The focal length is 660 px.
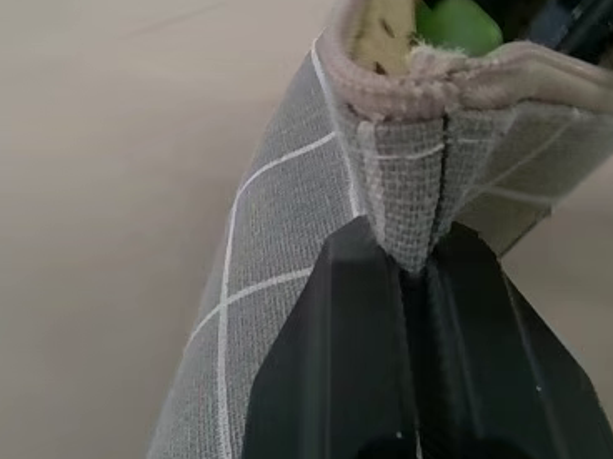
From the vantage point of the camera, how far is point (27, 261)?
203 mm

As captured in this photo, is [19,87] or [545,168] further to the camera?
[19,87]

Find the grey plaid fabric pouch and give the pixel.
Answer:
[252, 331]

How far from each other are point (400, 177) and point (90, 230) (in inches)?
6.77

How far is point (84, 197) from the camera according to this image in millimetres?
238

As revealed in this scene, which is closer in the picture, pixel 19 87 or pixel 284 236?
pixel 284 236

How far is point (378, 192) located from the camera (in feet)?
0.23

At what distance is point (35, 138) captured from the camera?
0.897 ft

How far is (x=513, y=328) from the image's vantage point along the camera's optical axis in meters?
0.07

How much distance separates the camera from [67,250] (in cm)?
21.0

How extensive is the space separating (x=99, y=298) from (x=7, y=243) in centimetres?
4.2

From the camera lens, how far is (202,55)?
0.39m

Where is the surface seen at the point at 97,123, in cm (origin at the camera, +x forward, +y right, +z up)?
(29.1, -9.2, 4.7)

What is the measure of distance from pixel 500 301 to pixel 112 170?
213 mm

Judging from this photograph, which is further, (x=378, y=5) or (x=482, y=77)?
(x=378, y=5)

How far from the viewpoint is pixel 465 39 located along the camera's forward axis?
125mm

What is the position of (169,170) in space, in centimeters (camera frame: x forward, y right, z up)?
(26.1, -5.4, 2.4)

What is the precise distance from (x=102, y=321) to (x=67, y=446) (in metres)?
0.04
